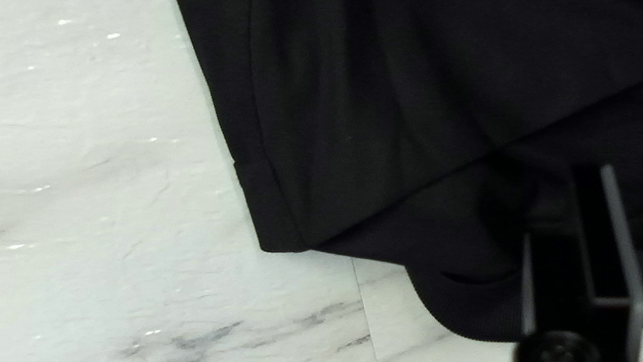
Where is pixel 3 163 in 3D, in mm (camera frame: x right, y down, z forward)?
(-110, -6, 337)

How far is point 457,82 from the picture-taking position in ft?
0.959

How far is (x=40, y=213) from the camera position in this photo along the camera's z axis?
1.129 ft

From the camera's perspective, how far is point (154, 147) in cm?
33.2

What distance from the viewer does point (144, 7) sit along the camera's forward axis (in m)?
0.313

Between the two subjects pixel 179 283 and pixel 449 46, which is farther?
pixel 179 283

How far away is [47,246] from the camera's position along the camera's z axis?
35.0 centimetres

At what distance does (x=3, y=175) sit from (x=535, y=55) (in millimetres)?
194

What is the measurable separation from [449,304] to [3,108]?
171 mm

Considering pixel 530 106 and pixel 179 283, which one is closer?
pixel 530 106

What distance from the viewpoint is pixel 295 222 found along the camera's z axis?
0.317 meters

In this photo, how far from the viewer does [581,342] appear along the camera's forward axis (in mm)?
103

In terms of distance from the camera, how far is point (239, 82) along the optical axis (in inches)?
11.99

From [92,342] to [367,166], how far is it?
0.467ft

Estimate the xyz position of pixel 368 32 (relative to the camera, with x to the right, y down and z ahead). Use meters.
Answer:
(0.016, -0.048, 0.286)

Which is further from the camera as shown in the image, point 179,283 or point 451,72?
point 179,283

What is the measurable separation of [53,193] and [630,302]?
0.271 meters

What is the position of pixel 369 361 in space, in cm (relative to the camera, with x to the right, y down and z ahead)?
(2.0, 7.4, 36.4)

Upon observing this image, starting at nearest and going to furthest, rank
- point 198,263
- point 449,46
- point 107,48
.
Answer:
point 449,46 < point 107,48 < point 198,263

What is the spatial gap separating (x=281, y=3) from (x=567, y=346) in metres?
0.203

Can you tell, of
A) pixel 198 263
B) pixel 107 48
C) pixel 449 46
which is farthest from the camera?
pixel 198 263

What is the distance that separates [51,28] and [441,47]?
132 millimetres

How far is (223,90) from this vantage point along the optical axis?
307 millimetres
